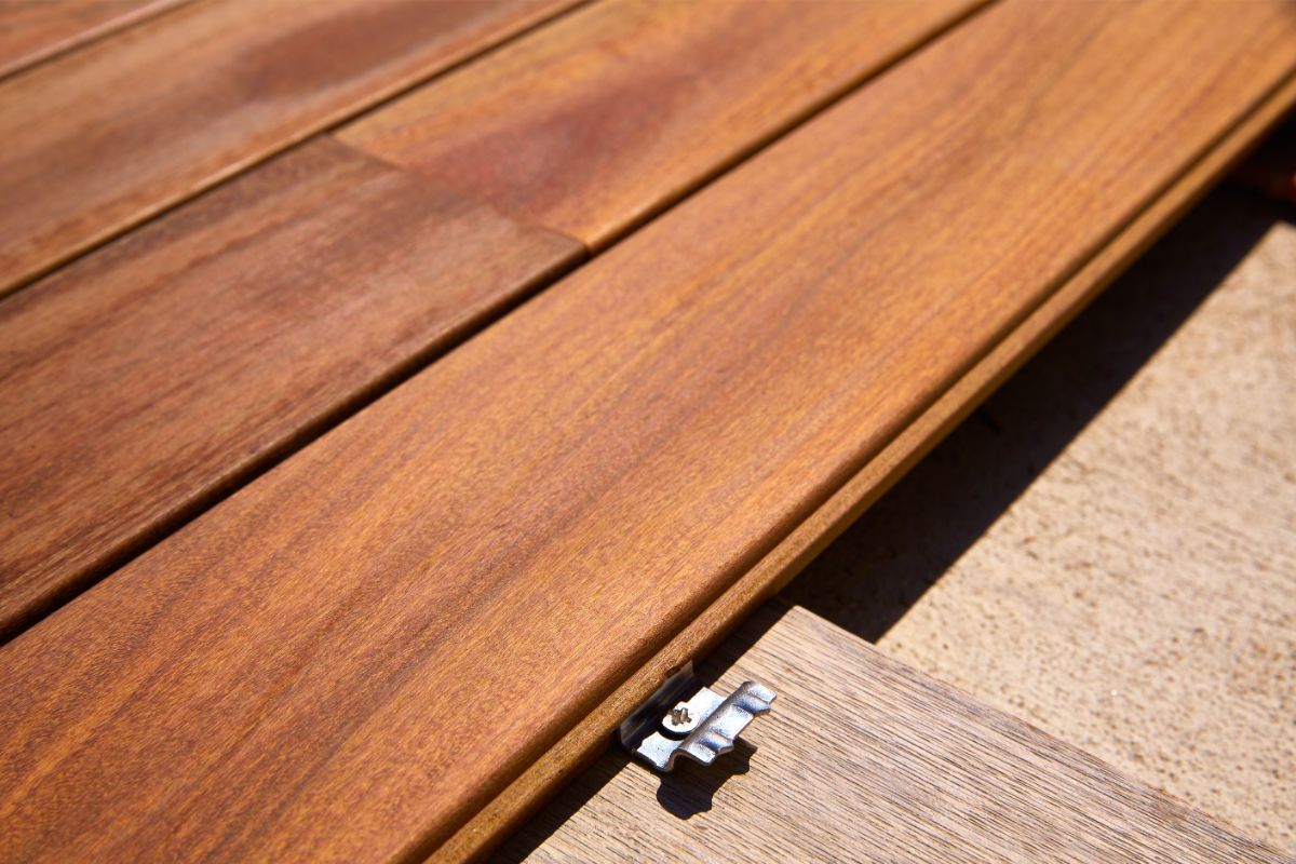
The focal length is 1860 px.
Taking its longest dimension, the silver metal clip at pixel column 691, row 720 measures about 0.035 m.
The image puts the silver metal clip at pixel column 691, row 720 at a depth of 0.407 m.
